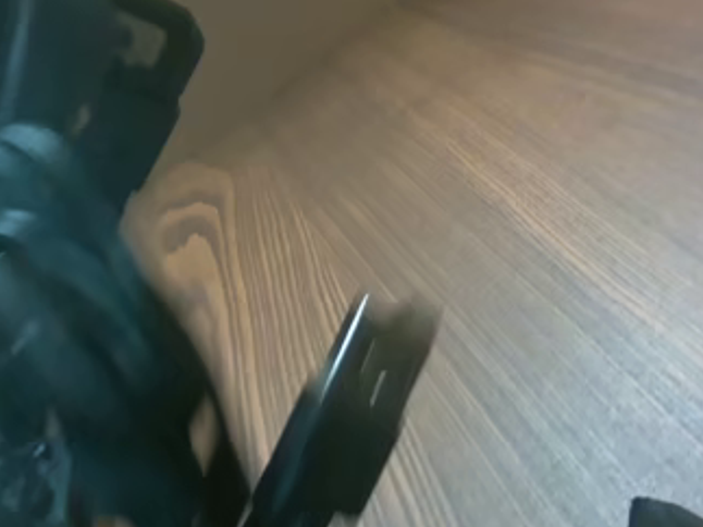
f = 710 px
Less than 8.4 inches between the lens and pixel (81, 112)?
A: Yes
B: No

A

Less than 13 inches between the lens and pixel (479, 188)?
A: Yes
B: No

B

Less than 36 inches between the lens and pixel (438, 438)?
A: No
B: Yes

B

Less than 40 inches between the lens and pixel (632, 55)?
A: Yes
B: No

A

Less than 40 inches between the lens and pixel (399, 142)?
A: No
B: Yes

B

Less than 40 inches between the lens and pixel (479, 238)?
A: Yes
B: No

A

